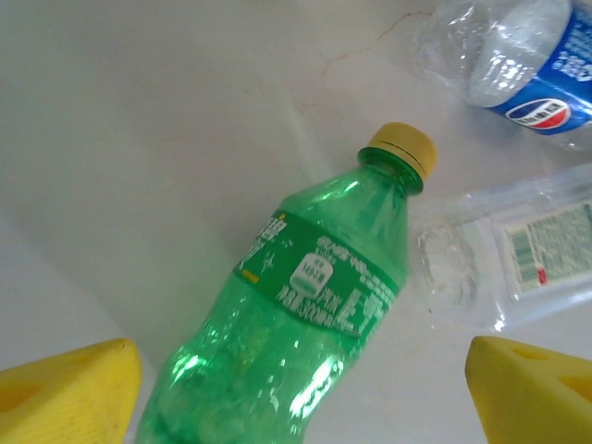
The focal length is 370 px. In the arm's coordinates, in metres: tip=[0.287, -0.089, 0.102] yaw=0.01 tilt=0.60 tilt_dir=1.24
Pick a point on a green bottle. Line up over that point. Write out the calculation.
Green bottle: pixel (299, 309)
Going straight down, the gripper lands at: (283, 335)
Offset right in the image ~ 0.005 m
Offset up in the image ~ 0.009 m
Image right, in the arm's axes = (cos(yaw), sin(yaw)) = (cos(0.01), sin(0.01)) = (1.000, 0.010)
Image up, in the arm's axes = (-sin(yaw), cos(yaw)) = (-0.010, 1.000)
Move = offset right * image right + offset up * image up = 0.005 * (1.000, 0.010) + 0.009 * (-0.010, 1.000) = (0.005, 0.009) m
New position = tip + move = (0.287, -0.089) + (0.005, 0.009) = (0.292, -0.080) m
Length of the move = sqrt(0.005**2 + 0.009**2) = 0.010 m
Lined up already (within 0.02 m)? 0.010 < 0.02, so yes
